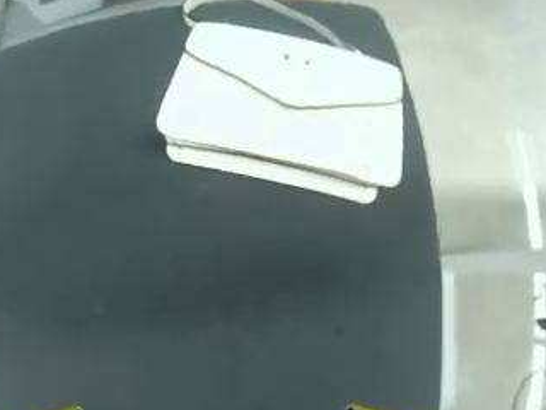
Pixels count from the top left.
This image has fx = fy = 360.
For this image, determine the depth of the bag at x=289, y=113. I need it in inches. The camera is 11.2 in from the bag at x=289, y=113.
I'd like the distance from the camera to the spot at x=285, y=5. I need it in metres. It's about 0.370 m away.
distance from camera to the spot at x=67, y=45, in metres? Estimated at 0.345 m.
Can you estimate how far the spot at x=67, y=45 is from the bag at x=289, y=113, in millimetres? About 278 mm, straight-line.
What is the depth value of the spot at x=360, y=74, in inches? That's 11.9 in.
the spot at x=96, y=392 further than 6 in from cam Yep
